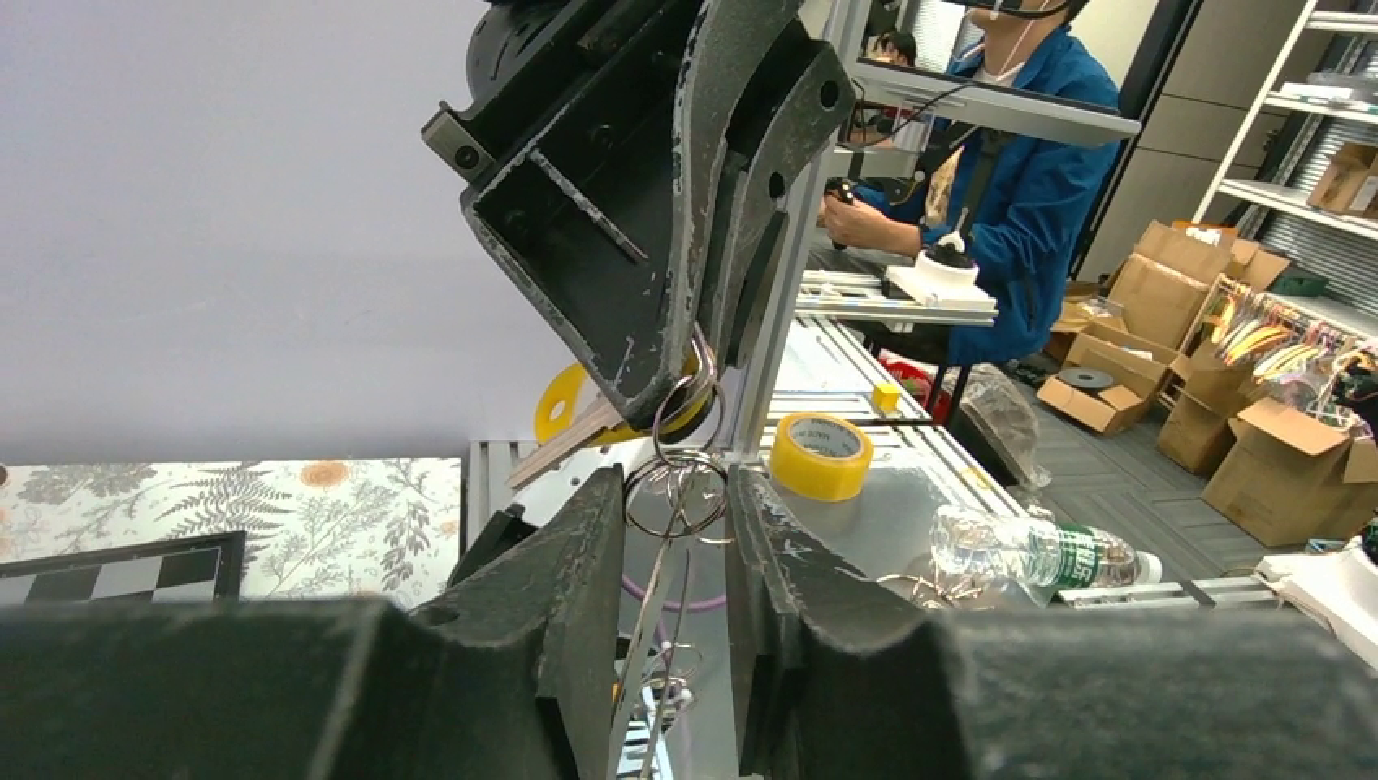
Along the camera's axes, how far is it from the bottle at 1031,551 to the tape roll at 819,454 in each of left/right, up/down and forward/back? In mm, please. left by 180 mm, up by 83 mm and forward by 108 mm
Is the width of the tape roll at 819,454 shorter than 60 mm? no
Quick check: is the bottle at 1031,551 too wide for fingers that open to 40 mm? yes
